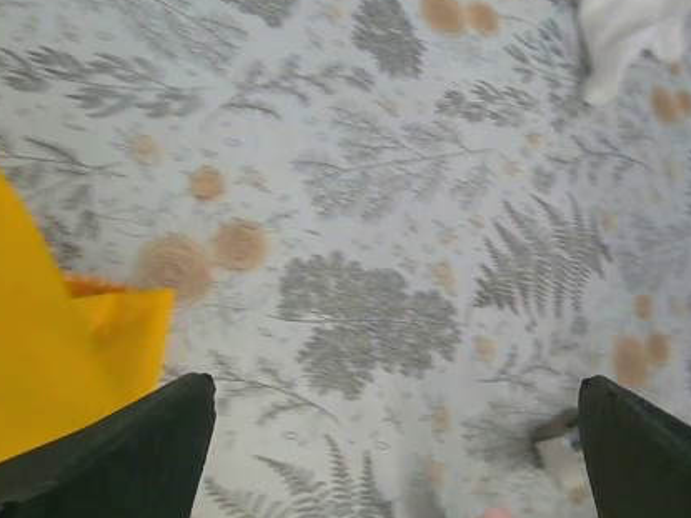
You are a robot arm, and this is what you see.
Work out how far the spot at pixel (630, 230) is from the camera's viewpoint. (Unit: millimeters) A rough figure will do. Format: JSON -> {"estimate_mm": 544}
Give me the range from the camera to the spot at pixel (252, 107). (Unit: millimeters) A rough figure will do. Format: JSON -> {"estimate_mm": 401}
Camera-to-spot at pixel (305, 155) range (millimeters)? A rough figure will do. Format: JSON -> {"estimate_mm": 411}
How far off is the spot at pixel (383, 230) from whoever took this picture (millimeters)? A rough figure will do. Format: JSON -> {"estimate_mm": 425}
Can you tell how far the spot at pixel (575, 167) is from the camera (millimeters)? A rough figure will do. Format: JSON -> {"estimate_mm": 527}
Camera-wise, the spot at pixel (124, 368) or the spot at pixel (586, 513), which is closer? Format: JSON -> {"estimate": "spot at pixel (124, 368)"}
